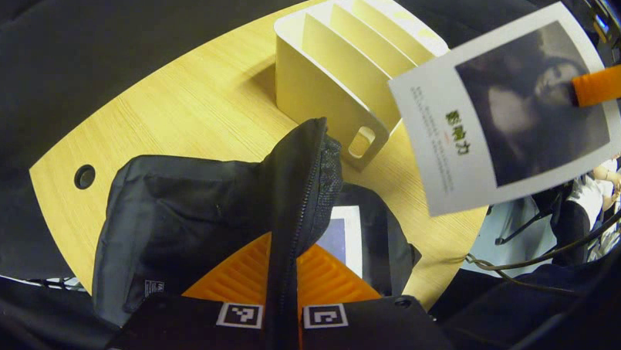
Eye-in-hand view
Estimate the distance between the camera and the spot at pixel [65, 181]. Use centimetres.
32.2 cm.

Estimate the distance between the camera and the spot at pixel [112, 36]. Use centimetres.
26.8 cm.

Estimate the distance between the camera and the soft black fabric schoolbag near [185, 221]. Use centimetres.
30.3 cm.

Estimate the distance between the camera and the spot at pixel [421, 195]. Use centimetres.
46.5 cm.

